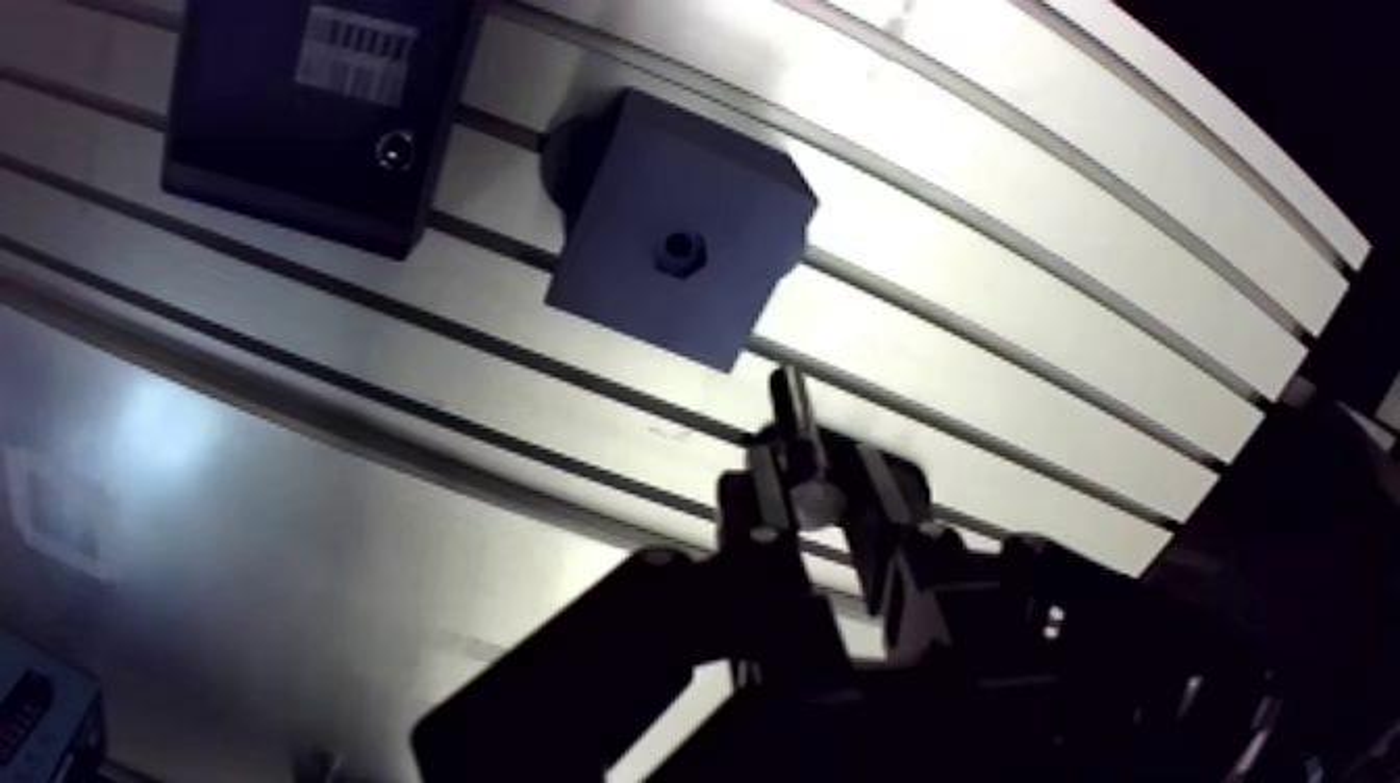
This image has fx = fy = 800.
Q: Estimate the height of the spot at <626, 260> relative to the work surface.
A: 7.0 centimeters.
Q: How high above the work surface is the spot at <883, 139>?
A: 0.0 centimeters.
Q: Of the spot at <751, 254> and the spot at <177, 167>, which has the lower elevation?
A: The spot at <177, 167>.
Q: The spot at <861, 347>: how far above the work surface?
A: 0.0 centimeters.
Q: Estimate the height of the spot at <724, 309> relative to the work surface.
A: 7.0 centimeters.
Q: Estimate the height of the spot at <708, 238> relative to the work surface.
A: 7.1 centimeters.
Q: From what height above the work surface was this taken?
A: 33.5 centimeters.
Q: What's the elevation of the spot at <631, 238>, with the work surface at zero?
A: 7.1 centimeters.
